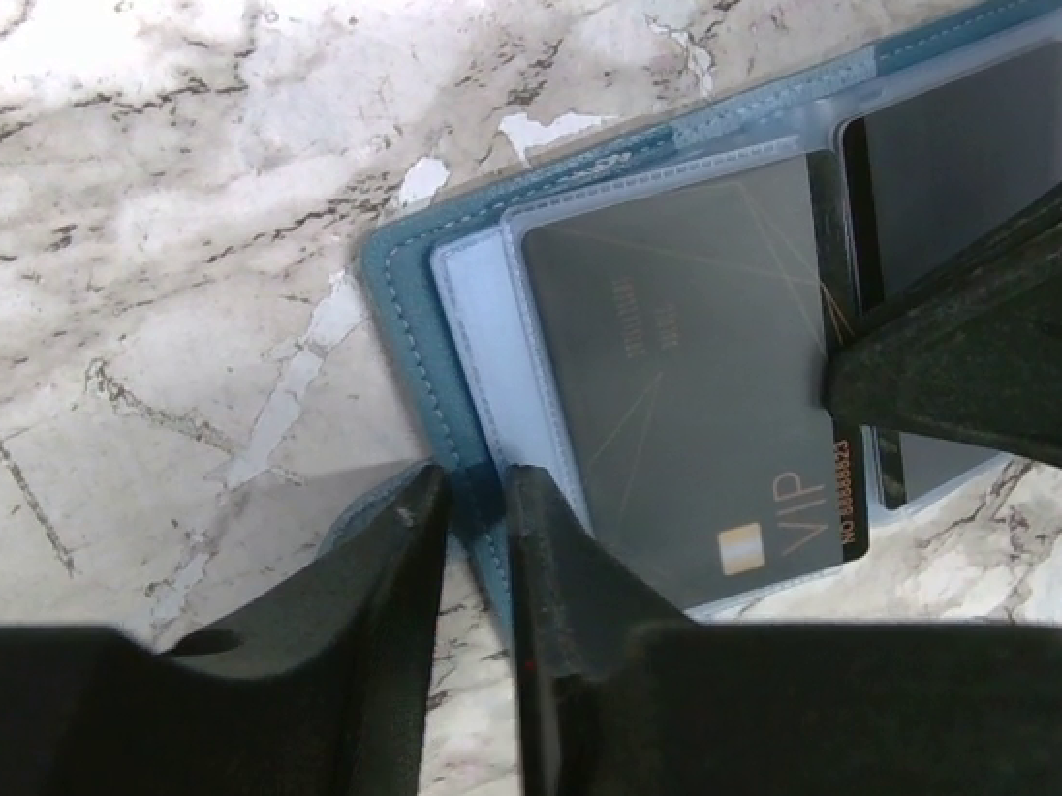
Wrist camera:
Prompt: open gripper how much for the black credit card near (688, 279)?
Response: 5.0 centimetres

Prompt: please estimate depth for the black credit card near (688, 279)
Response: 14.6 centimetres

